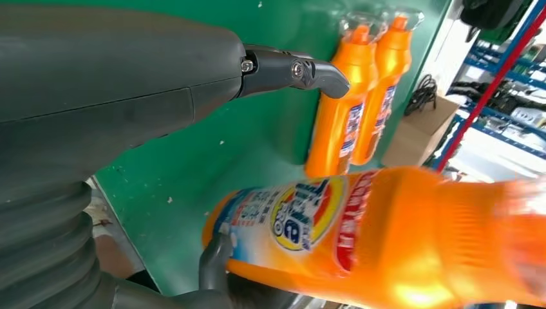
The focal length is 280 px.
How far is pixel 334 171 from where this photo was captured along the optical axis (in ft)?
1.700

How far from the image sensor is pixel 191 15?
0.243 m
